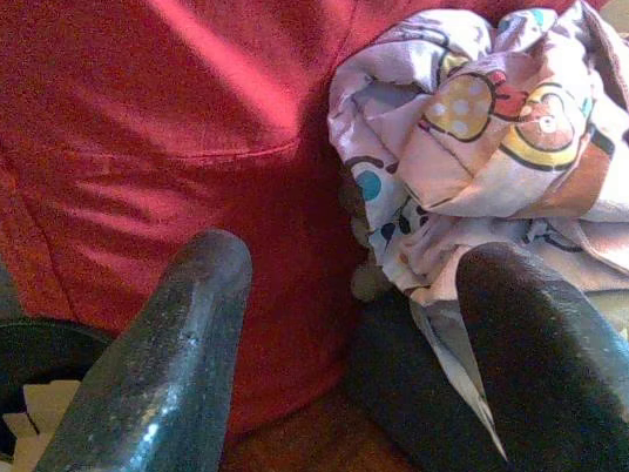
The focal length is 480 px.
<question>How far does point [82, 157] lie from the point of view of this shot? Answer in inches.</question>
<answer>9.2 in</answer>
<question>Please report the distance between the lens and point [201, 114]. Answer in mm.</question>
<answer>249 mm</answer>
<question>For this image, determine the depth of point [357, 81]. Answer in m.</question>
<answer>0.326 m</answer>
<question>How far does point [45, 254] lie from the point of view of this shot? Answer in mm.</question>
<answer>276 mm</answer>
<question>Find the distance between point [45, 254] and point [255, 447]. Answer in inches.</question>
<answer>11.7 in</answer>
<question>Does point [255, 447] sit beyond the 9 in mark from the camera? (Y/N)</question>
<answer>Y</answer>
